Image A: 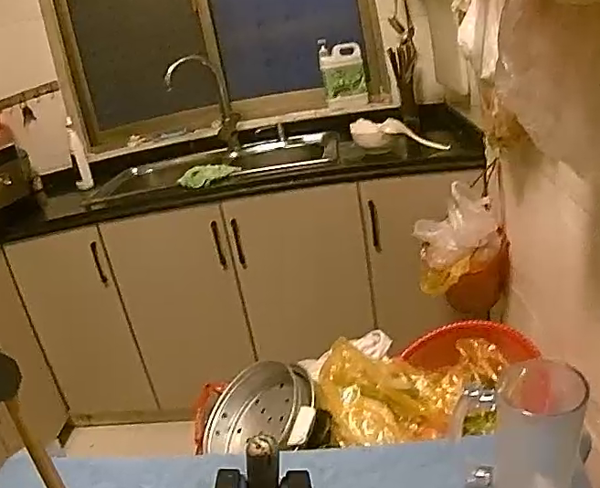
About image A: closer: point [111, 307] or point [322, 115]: point [111, 307]
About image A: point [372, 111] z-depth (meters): 1.9
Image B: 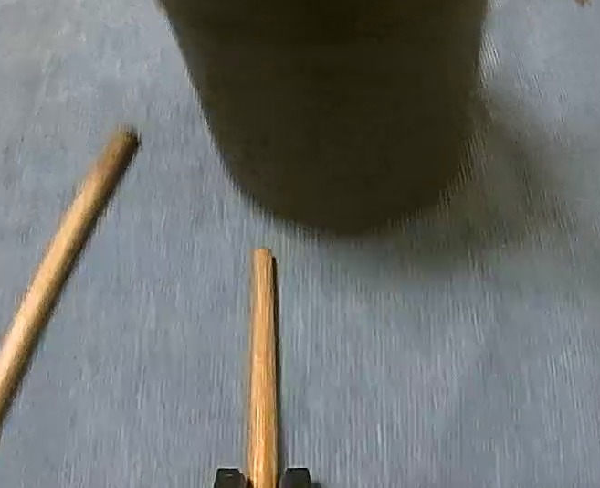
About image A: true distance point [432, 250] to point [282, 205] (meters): 0.4
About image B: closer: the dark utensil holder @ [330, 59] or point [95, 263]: dark utensil holder @ [330, 59]
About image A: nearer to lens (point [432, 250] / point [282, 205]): point [432, 250]
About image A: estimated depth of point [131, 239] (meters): 1.5
